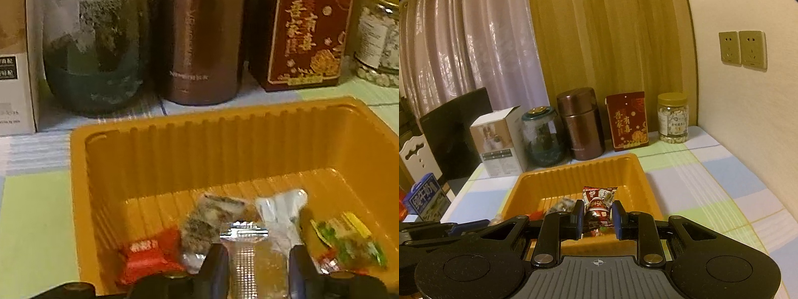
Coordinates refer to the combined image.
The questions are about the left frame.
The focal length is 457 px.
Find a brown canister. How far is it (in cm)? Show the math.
Position in the image: (203, 15)
Edges: (154, 13), (244, 18)
Size in pixels = √((244 - 154)² + (18 - 13)²) = 90 px
Real size ≈ 10.1 cm
Distance = focal length · real size / size in pixels = 457 · 10.1 / 90 = 51.3 cm
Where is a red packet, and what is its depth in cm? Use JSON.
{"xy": [309, 24], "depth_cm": 53.7}
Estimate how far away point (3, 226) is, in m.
0.330
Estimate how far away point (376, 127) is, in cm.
40.5
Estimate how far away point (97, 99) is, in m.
0.465
